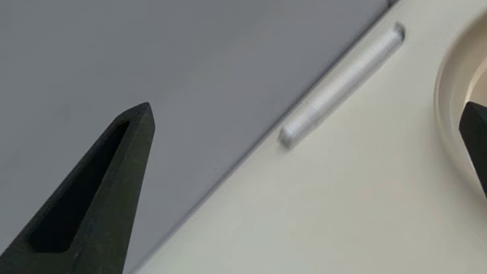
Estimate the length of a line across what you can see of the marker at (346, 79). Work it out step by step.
Actual size ≈ 16.5 cm
Endpoints: (281, 142), (403, 27)
Size in pixels = √((403 − 281)² + (142 − 27)²) = 168 px
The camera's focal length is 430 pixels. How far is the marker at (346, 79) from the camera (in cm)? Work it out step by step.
Distance from the camera = focal length × actual size / size in pixels = 430 × 16.5 / 168 = 42.2 cm
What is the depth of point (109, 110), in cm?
32.1
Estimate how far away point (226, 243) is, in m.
0.393
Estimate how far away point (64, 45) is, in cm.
27.8
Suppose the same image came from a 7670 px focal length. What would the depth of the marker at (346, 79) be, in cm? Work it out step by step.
Distance from the camera = focal length × actual size / size in pixels = 7670 × 16.5 / 168 = 753.3 cm
